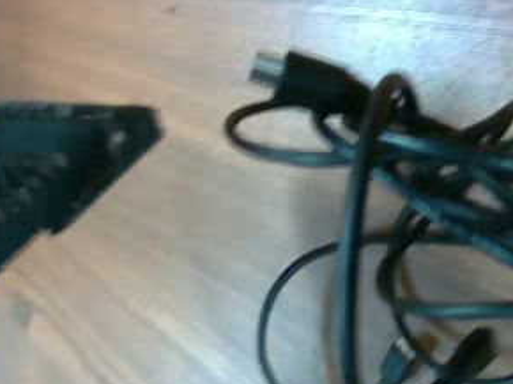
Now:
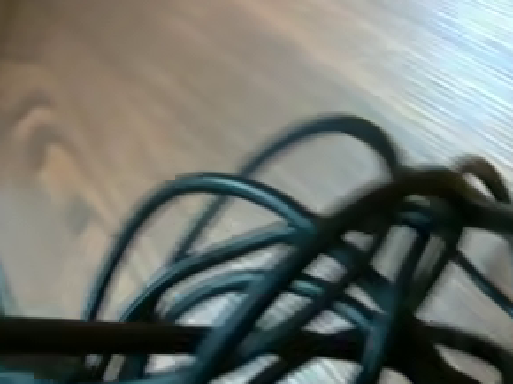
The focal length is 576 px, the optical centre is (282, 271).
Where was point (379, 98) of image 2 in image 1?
[203, 142]
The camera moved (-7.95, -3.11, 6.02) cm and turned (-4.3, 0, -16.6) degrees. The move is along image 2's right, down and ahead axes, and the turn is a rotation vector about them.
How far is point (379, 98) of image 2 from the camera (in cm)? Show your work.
Same point in image 1: (203, 142)
Lens distortion: small
Without the rotation = (203, 142) rotated by (4.3, 0, 16.6) degrees = (249, 79)
Parallax in x = 249 - 379 = -130 px
Pixels from centre = 249 - 282 = -33 px
Depth = (focal length × move right - pixels from centre × move ahead) / parallax = (576 × (-7.95) - (-33) × 6.02) / (-130) = (-4579.2 - (-198.66)) / (-130) = -4380.54 / (-130) = 33.7 cm
